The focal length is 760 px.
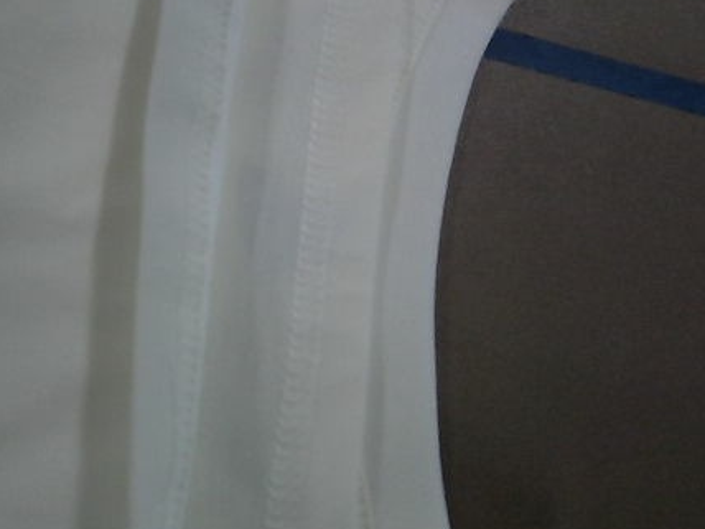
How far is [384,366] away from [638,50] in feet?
0.390

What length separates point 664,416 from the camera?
0.624ft

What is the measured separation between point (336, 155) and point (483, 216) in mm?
40

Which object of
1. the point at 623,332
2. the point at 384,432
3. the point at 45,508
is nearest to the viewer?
the point at 45,508

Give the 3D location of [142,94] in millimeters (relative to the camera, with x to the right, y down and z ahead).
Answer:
(-49, -40, 177)

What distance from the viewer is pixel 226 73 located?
0.184m

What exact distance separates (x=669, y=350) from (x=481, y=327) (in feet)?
0.166

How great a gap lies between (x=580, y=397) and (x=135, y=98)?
12.8cm

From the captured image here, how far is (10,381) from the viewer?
0.511 ft

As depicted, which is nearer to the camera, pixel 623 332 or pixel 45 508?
pixel 45 508

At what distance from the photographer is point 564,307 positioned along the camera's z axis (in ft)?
0.628

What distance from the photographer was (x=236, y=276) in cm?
17.2

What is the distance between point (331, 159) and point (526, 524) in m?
0.097

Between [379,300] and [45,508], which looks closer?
[45,508]

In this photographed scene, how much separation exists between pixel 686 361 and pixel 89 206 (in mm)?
150

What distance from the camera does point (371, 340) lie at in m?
0.176

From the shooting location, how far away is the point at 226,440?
163 mm

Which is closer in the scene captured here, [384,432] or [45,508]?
[45,508]

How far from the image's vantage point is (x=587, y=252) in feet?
0.645

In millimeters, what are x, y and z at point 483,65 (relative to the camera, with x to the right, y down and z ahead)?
(35, -53, 204)

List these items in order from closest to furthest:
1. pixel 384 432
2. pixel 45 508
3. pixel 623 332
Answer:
1. pixel 45 508
2. pixel 384 432
3. pixel 623 332

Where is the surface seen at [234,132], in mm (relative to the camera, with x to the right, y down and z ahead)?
(-28, -31, 180)

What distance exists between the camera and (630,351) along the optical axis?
0.193m
